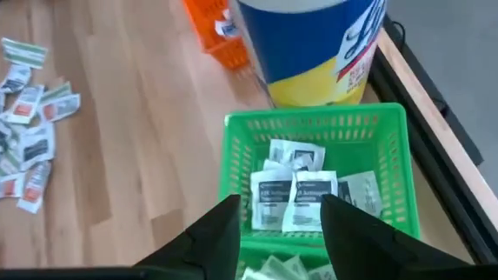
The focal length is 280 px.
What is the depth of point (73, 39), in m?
0.42
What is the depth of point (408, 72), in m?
0.28
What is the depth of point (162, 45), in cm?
37.6
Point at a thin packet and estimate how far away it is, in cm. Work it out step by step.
Location: (29, 203)
Endpoints: (26, 210), (49, 162)
Apparent size = √((49 − 26)² + (210 − 162)²) = 53 px
Physical size ≈ 6.3 cm
Depth = focal length × physical size ÷ apparent size = 280 × 6.3 ÷ 53 = 33.3 cm
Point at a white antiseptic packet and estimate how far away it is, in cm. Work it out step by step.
Location: (271, 182)
Endpoints: (252, 199), (288, 199)
Apparent size = 288 − 252 = 36 px
Physical size ≈ 3.3 cm
Depth = focal length × physical size ÷ apparent size = 280 × 3.3 ÷ 36 = 25.7 cm
